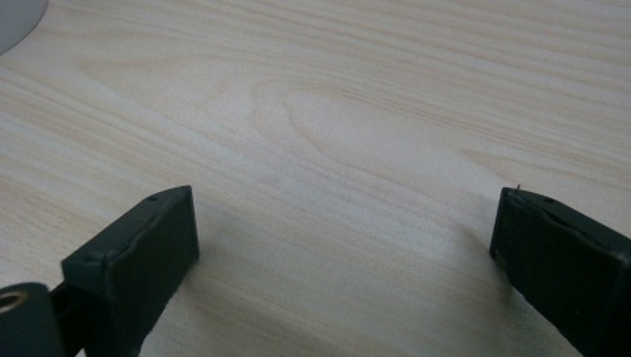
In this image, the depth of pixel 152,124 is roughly 12.2 cm.
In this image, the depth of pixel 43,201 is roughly 10.8 cm.
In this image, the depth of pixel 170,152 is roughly 11.6 cm.
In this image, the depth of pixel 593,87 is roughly 13.1 cm.
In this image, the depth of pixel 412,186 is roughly 11.0 cm.
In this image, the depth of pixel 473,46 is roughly 14.2 cm.
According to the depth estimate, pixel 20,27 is 14.5 cm from the camera.
